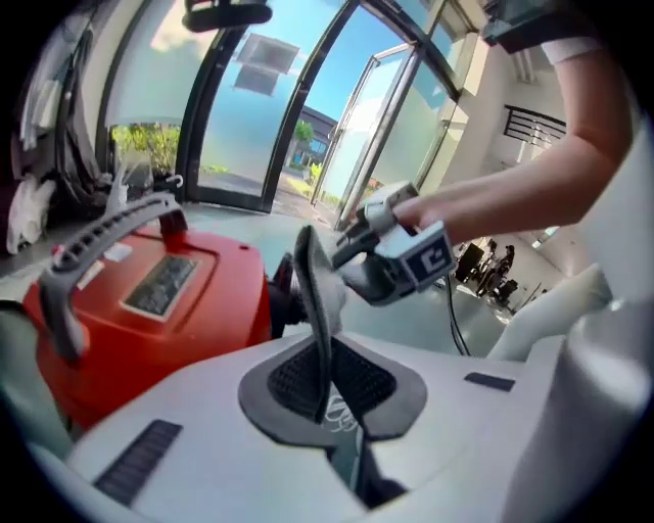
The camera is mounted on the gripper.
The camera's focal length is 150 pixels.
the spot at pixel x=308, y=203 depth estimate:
235 cm
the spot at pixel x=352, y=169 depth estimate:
150 cm
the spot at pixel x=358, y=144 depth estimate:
141 cm
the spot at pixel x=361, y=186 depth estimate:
151 cm
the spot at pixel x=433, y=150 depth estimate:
156 cm
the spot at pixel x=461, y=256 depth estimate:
304 cm
